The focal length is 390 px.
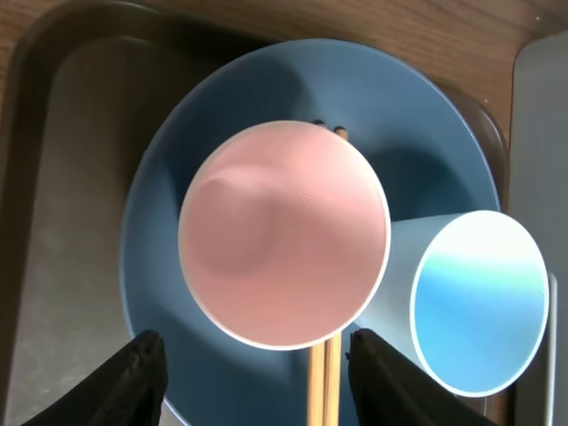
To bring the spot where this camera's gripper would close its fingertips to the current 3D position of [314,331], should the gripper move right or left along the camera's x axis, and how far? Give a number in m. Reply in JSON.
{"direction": "right", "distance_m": 0.019}

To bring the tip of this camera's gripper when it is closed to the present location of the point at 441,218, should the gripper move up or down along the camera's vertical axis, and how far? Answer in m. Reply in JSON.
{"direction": "up", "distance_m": 0.032}

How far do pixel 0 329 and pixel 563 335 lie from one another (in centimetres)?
32.1

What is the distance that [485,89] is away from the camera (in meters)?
0.291

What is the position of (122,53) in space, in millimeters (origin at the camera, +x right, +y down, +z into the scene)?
(-82, -81, 189)

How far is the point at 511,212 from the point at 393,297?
18.0 centimetres

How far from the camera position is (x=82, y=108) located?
18.1 cm

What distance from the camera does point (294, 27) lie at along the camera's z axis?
23.0 cm

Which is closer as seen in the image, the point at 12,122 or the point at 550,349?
the point at 12,122

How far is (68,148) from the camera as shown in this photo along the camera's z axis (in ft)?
0.585

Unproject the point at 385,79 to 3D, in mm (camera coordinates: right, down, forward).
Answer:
(51, -68, 201)

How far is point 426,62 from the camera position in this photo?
0.269m

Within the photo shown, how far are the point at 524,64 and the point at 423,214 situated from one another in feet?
0.509

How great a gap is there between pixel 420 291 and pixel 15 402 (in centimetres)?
21.9

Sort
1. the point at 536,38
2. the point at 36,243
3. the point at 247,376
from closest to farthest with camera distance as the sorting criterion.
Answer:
the point at 36,243, the point at 247,376, the point at 536,38

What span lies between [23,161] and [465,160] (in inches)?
8.95

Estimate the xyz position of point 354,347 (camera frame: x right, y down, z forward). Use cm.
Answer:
(1.6, 3.2, 9.2)

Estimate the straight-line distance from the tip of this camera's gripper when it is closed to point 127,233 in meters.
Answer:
0.076

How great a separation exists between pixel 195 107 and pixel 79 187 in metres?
0.073

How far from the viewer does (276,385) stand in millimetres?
212

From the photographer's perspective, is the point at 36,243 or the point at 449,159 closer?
the point at 36,243

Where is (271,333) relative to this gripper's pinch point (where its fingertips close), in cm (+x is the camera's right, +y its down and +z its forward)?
(0.4, 0.8, 3.9)

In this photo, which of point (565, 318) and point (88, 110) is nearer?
point (88, 110)

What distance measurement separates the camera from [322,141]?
14.0 cm

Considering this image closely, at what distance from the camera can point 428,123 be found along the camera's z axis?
0.709 feet

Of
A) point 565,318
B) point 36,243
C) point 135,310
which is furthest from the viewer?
point 565,318

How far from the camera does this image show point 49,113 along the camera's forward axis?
0.175m
